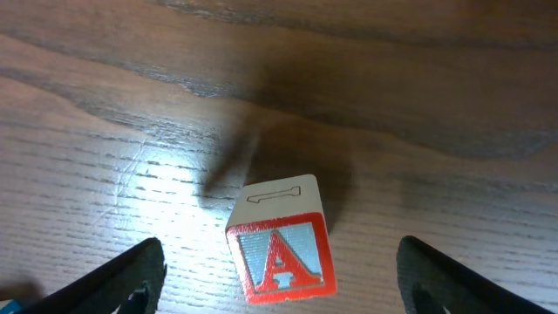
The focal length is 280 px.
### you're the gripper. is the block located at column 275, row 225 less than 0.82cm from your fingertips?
No.

